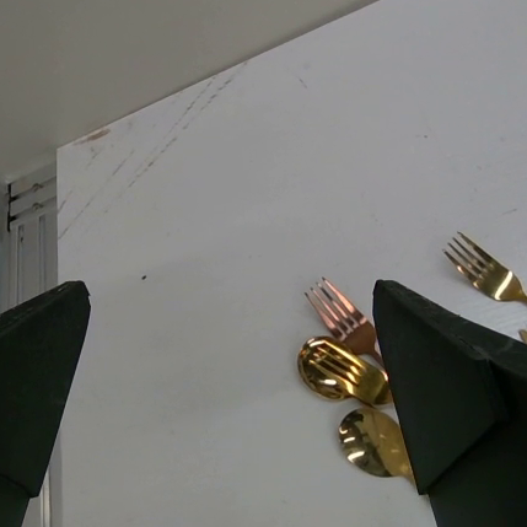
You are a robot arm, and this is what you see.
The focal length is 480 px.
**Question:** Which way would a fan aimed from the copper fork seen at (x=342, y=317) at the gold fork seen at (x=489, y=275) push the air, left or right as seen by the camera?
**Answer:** right

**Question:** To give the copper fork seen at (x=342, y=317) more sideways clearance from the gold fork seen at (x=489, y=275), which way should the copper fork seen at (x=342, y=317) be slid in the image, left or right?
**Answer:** left

